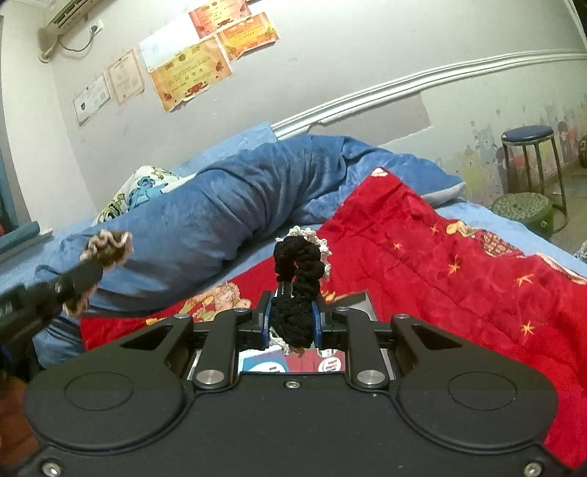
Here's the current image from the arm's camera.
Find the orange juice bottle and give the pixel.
No orange juice bottle visible
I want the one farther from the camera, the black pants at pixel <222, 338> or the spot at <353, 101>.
Can't see any black pants
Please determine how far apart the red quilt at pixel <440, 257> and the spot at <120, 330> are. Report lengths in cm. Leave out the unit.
76.2
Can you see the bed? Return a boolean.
True
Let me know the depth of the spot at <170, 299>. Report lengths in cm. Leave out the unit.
70.2
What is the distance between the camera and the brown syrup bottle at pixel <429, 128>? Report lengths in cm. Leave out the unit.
Not in view
